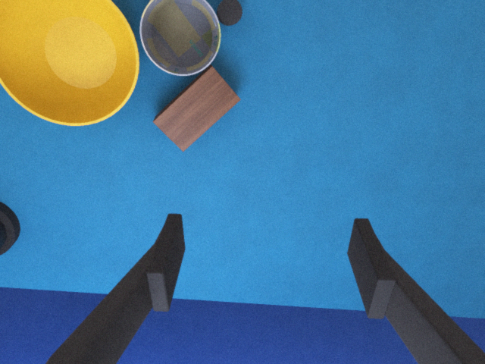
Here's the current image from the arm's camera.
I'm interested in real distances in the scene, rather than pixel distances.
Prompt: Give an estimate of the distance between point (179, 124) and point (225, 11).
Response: 14.6 centimeters.

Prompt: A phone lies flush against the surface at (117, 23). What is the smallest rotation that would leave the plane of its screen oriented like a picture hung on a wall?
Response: 34°.

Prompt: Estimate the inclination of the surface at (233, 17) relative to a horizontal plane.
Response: 1°.

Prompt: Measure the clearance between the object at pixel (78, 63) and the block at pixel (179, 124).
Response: 4.1 centimeters.

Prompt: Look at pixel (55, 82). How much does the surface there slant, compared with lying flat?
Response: 43°.

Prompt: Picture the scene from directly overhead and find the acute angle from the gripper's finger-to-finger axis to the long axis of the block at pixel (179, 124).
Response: 41°.

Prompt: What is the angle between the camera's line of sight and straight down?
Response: 23°.

